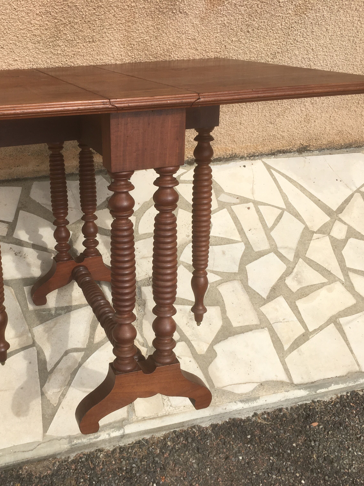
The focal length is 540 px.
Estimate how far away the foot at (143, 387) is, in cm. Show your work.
Edges: (75, 417), (207, 387)
True size ≈ 30.4 cm
Size in the image = sqrt((207 - 75)^2 + (417 - 387)^2) = 135 px
Distance from the camera = focal length * true size / size in the image = 540 * 30.4 / 135 = 121.6 cm
